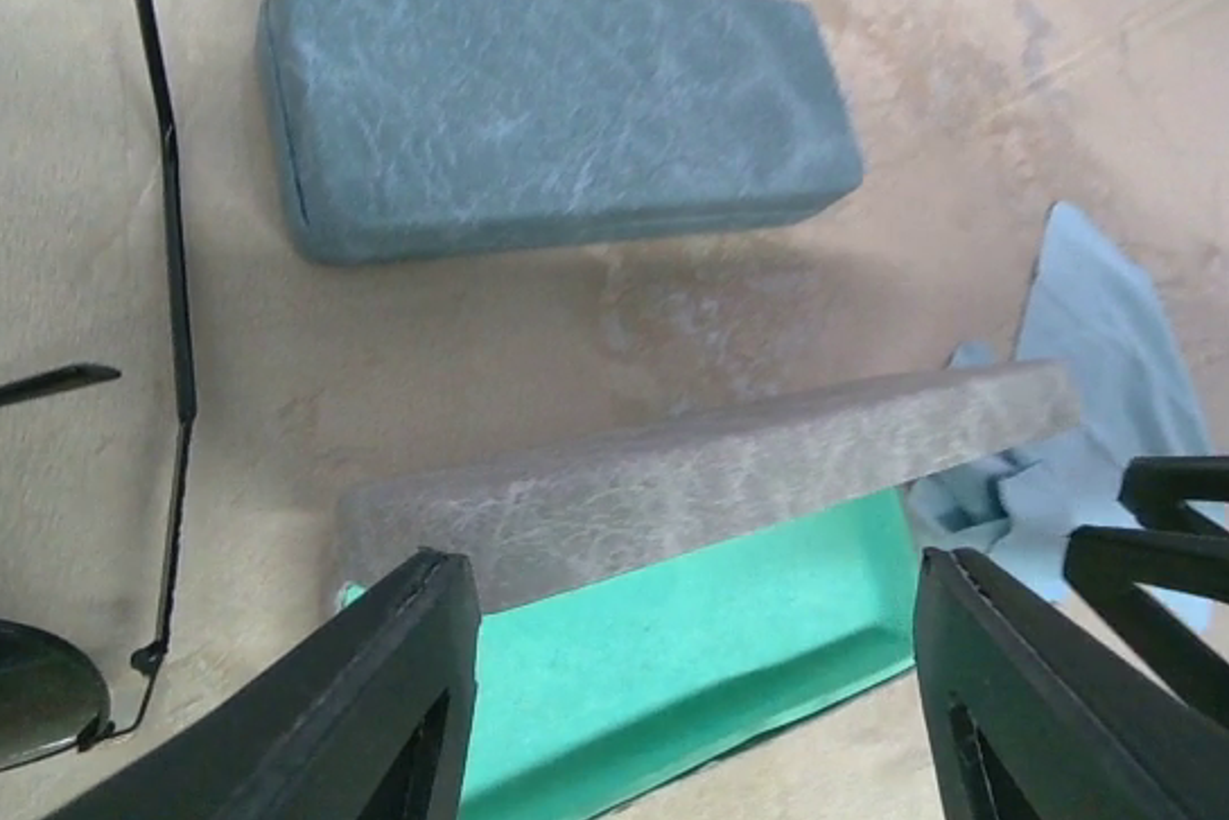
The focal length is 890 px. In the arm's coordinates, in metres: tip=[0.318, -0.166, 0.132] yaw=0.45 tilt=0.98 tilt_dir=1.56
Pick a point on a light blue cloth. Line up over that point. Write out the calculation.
Light blue cloth: pixel (1010, 507)
Spot straight below the gripper: (549, 611)
Gap right in the image: about 0.189 m
Gap up in the image: about 0.037 m
Image right, in the arm's axes = (cos(yaw), sin(yaw)) = (cos(0.45), sin(0.45)) = (0.900, 0.435)
Image up, in the arm's axes = (-sin(yaw), cos(yaw)) = (-0.435, 0.900)
Move = gap right * image right + gap up * image up = 0.189 * (0.900, 0.435) + 0.037 * (-0.435, 0.900) = (0.154, 0.116) m
Goal = tip + move = (0.318, -0.166) + (0.154, 0.116) = (0.472, -0.050) m
Length of the move = sqrt(0.154^2 + 0.116^2) = 0.193 m
Lined up to begin with (within 0.02 m)? 0.193 >= 0.02, so no
